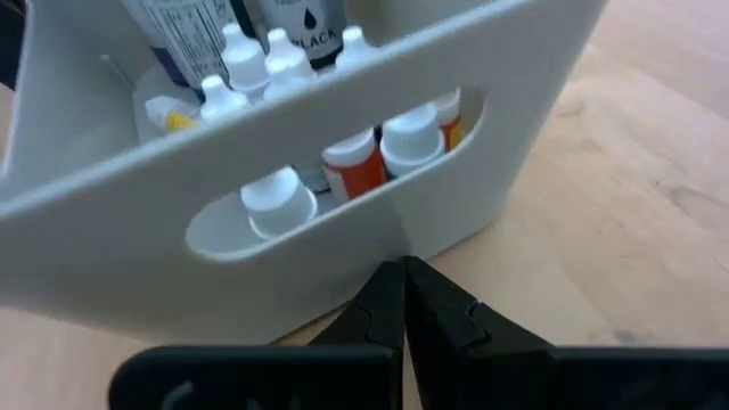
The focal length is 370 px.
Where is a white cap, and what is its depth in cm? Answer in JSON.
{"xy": [411, 144], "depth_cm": 10.1}
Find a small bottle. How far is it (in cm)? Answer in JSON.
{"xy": [353, 158], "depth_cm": 10.6}
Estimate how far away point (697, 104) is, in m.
0.153
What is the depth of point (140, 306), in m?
0.076
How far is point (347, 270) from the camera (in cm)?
10.3
